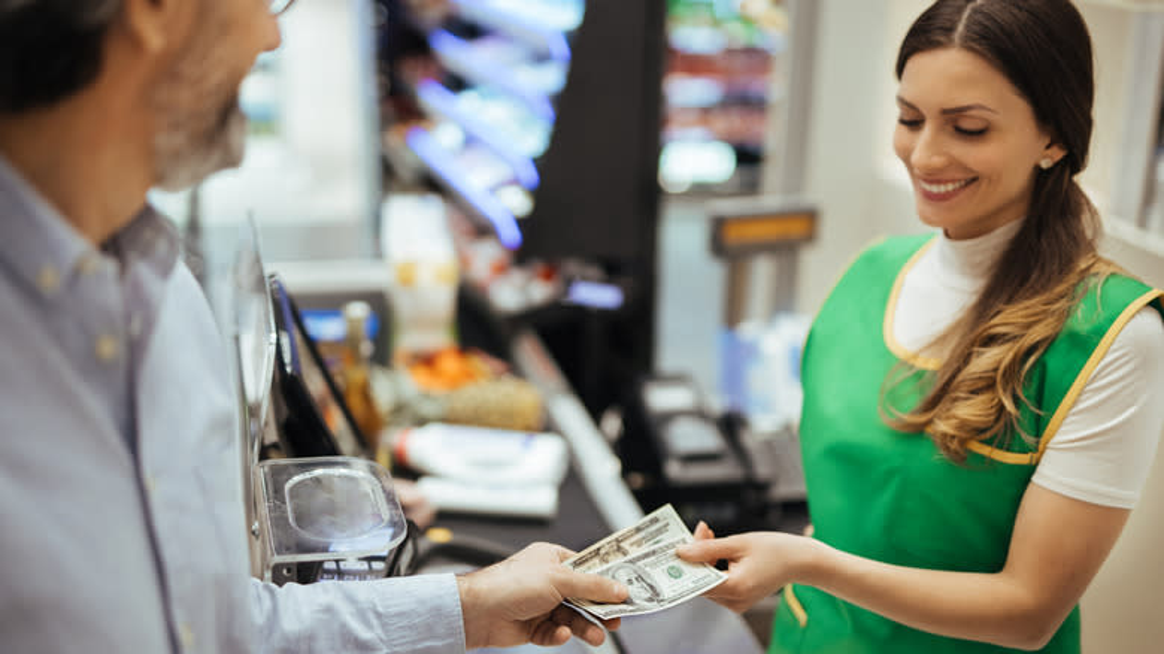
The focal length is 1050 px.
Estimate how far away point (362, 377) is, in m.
2.666
